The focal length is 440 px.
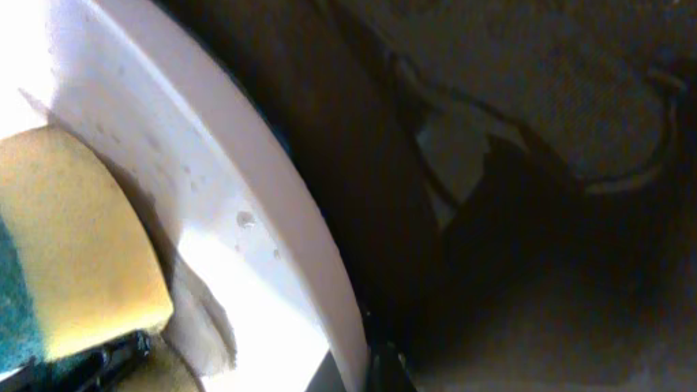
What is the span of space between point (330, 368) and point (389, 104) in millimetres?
46

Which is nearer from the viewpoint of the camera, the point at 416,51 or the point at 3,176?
the point at 416,51

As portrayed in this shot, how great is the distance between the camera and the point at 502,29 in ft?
0.198

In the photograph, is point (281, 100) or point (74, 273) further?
point (74, 273)

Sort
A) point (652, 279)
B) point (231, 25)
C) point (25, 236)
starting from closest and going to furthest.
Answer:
1. point (652, 279)
2. point (231, 25)
3. point (25, 236)

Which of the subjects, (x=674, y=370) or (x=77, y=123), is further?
(x=77, y=123)

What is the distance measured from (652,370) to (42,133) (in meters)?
0.147

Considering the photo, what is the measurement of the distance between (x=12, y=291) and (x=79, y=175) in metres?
0.031

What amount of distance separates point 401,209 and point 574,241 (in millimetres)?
29

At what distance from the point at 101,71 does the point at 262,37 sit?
4.6 centimetres

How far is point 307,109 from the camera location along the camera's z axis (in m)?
0.084

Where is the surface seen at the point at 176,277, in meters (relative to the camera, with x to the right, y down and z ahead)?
(-0.048, 0.023, 0.124)

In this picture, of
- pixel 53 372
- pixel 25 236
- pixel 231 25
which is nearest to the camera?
pixel 231 25

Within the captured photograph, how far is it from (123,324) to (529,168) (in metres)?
0.108

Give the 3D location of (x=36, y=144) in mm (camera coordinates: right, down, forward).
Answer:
(-81, -13, 116)

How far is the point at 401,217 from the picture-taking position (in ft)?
0.270

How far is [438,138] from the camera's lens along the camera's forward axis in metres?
0.072

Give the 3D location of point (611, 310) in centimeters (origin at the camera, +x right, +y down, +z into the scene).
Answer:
(4.2, 1.8, 6.8)

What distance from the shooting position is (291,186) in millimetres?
83

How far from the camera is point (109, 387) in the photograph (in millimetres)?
135

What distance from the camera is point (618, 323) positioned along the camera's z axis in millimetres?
69

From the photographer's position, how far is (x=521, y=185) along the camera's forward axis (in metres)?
0.068

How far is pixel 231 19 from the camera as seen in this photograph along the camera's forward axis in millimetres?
84
